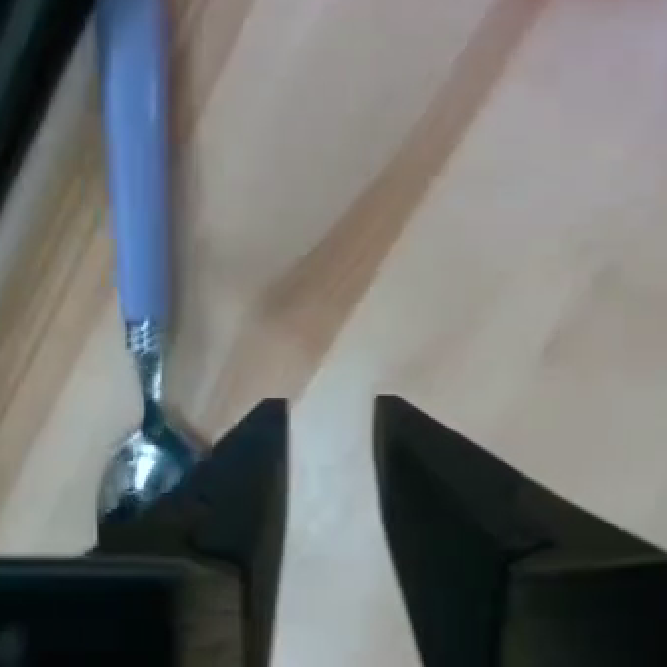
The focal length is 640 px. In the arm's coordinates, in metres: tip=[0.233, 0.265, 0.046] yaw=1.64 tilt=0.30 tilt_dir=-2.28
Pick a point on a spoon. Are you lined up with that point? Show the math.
Spoon: at (159, 452)
Going straight down, the gripper lands at: (367, 363)
Offset right in the picture ≈ -0.056 m
Offset up in the picture ≈ -0.026 m
Picture right, in the arm's axes = (cos(yaw), sin(yaw)) = (cos(1.64), sin(1.64)) = (-0.069, 0.998)
Picture up, in the arm's axes = (-sin(yaw), cos(yaw)) = (-0.998, -0.069)
Move = offset right × picture right + offset up × picture up = -0.056 × (-0.069, 0.998) + (-0.026) × (-0.998, -0.069) = (0.030, -0.054) m
Target = tip + move = (0.233, 0.265) + (0.030, -0.054) = (0.263, 0.211) m
Distance to move = √(0.030² + (-0.054)²) = 0.062 m
Lined up (within 0.02 m)? 0.062 ≥ 0.02, so no
